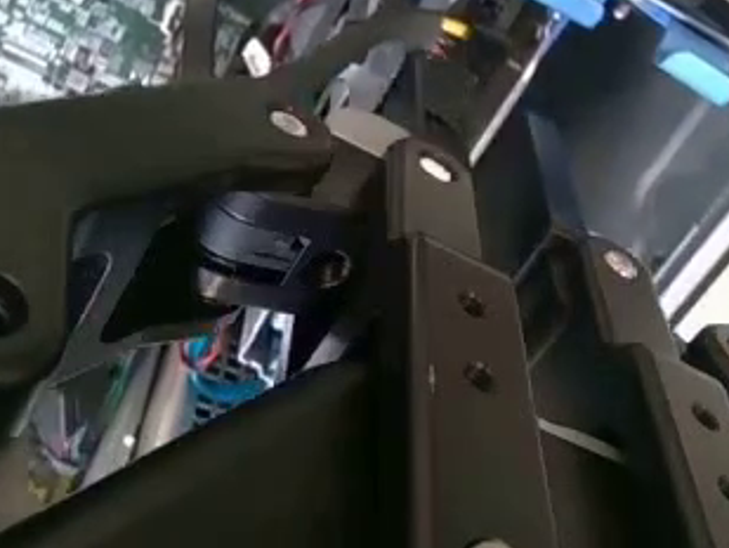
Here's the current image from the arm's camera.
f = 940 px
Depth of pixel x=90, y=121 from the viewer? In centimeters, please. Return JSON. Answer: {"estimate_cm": 9.4}
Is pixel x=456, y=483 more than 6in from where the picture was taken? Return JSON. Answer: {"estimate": false}
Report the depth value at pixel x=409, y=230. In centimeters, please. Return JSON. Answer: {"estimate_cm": 10.3}
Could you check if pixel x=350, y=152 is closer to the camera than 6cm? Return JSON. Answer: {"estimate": false}
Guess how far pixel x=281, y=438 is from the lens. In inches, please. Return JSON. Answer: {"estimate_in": 3.1}
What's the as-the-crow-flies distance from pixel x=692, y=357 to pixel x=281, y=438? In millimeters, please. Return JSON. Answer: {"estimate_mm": 59}
